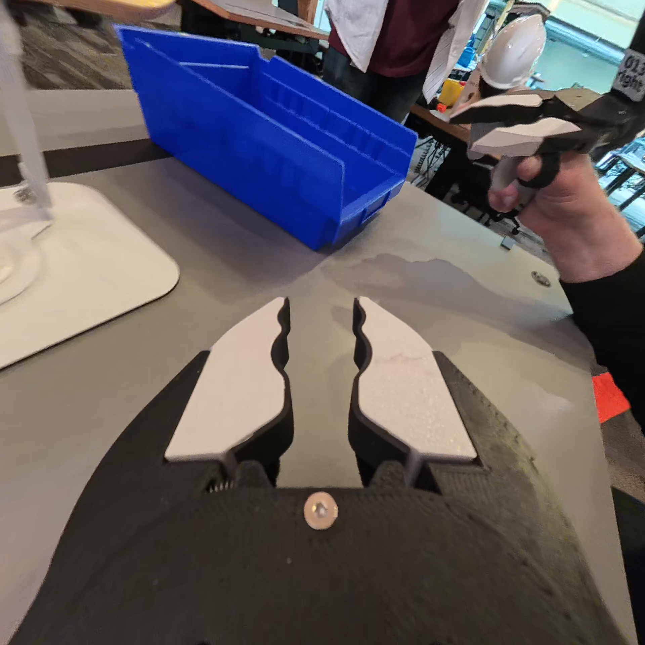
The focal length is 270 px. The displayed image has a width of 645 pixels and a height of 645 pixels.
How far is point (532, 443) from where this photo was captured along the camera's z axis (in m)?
0.234

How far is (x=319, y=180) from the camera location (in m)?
0.243

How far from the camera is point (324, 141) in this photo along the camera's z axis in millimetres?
405

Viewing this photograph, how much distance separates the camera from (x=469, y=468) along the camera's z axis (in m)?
0.059

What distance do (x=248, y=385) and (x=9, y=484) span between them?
15.0cm

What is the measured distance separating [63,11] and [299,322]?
16.216 feet

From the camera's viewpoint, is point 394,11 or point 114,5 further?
point 394,11

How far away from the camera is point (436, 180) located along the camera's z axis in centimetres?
147.6

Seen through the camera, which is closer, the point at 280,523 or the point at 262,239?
the point at 280,523

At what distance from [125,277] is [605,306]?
51.7 cm

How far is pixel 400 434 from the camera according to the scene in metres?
0.066

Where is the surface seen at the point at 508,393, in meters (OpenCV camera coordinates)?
(0.180, 0.069, 0.263)

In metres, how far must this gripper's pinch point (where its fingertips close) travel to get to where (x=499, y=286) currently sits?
0.352

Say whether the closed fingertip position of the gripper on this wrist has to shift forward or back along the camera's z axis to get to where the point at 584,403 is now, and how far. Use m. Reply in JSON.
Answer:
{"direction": "forward", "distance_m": 0.144}

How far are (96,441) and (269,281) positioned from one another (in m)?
0.170

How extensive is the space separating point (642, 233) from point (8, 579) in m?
5.204

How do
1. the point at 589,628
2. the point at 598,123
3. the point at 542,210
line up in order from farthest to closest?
the point at 542,210
the point at 598,123
the point at 589,628

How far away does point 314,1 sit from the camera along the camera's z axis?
10.294 ft

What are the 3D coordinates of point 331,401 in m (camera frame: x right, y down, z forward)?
(0.006, 0.060, 0.204)

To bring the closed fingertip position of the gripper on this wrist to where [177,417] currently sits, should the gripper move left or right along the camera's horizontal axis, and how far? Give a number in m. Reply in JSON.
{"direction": "left", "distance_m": 0.037}

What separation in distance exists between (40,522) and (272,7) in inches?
135.26

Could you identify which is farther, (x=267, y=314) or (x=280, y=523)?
(x=267, y=314)

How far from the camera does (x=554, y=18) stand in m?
4.453

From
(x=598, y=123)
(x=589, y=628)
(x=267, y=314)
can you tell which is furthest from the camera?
(x=598, y=123)

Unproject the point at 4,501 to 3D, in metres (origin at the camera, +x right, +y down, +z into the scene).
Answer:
(-0.148, 0.083, 0.126)

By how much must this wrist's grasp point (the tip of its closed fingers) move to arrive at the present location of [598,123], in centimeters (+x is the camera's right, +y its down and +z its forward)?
(25.2, -17.0, 10.4)

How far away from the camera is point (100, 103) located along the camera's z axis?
0.369 meters
